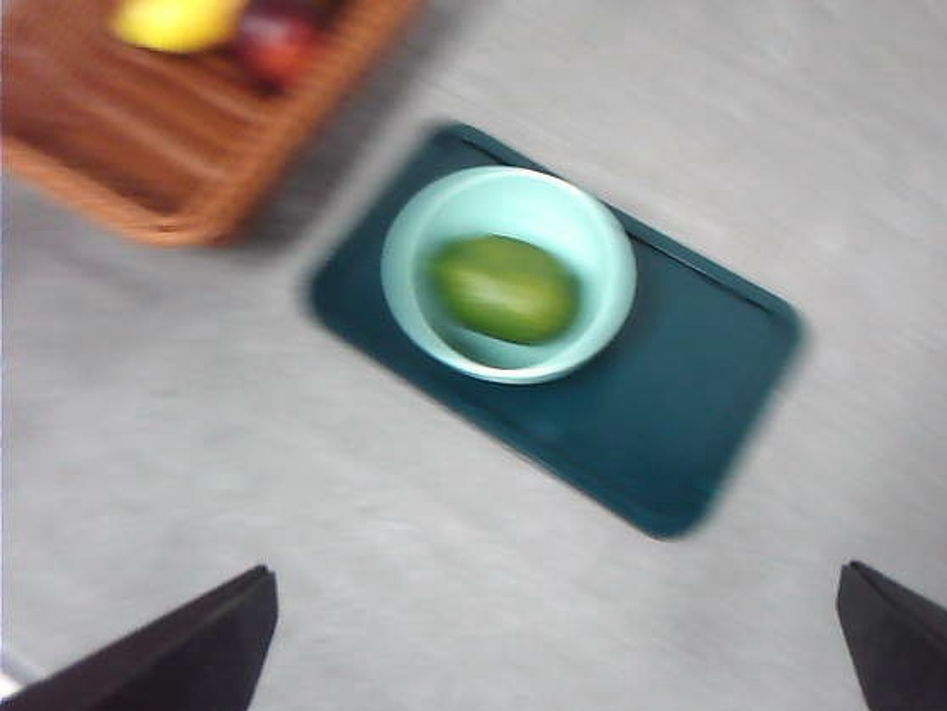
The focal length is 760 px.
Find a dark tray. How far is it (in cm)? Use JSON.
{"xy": [647, 425], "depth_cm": 43.2}
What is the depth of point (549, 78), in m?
0.513
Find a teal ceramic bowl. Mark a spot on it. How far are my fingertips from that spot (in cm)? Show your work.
Where the fingertips would meet: pixel (562, 588), depth ≈ 12.3 cm
Teal ceramic bowl: pixel (511, 202), depth ≈ 42.8 cm
Ahead = object depth − fingertip depth = 42.8 − 12.3 = 30.5 cm
Right of the fingertips ≈ -2.6 cm
Down from the fingertips ≈ -14.3 cm
Straight-line distance = √(ahead² + right² + down²) = √(30.5² + (-2.6)² + (-14.3)²) = 33.8 cm
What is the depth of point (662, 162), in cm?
49.4
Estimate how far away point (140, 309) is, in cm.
45.4
